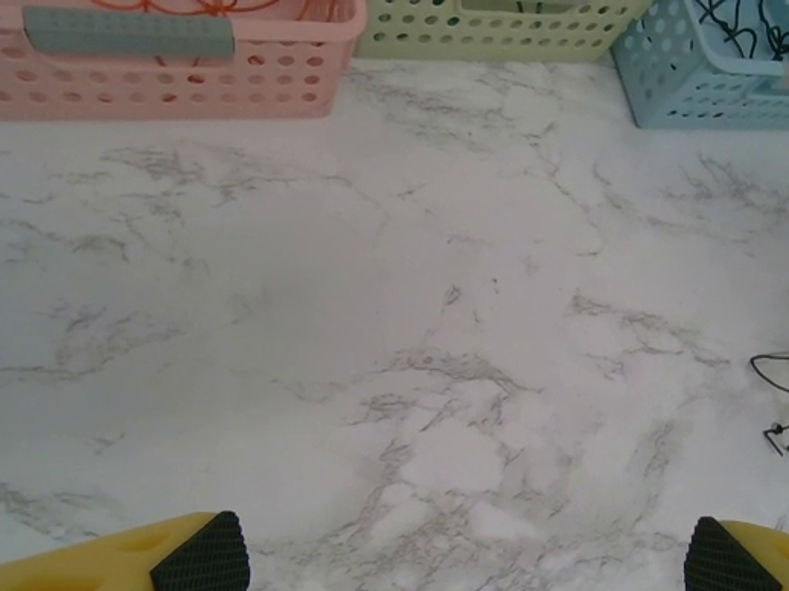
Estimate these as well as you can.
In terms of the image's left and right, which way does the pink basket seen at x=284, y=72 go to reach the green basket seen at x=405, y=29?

right

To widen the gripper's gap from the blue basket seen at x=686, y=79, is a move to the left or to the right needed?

left

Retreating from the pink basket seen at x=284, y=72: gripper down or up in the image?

down

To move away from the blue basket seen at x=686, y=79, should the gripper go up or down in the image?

down

